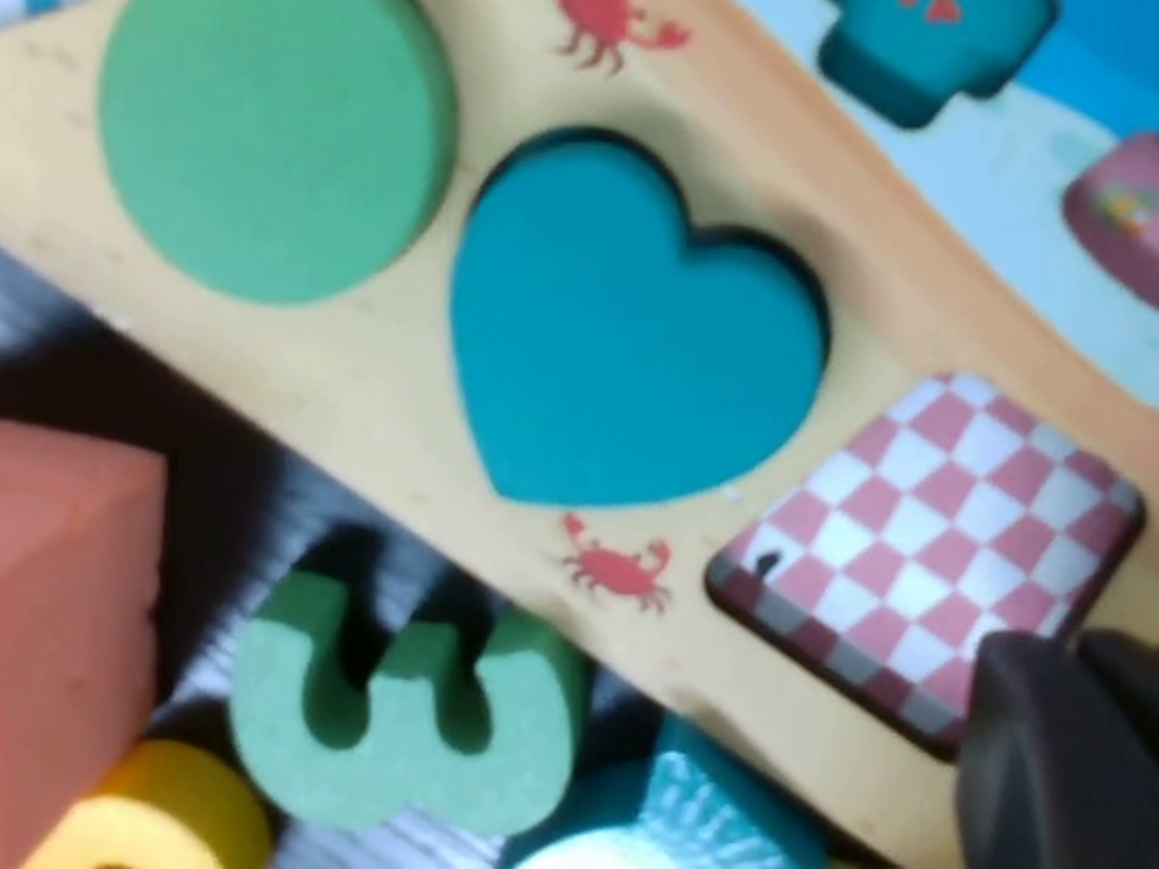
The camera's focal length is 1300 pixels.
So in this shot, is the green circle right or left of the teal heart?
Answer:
left
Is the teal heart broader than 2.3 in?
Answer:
no
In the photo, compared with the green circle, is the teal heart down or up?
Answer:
down
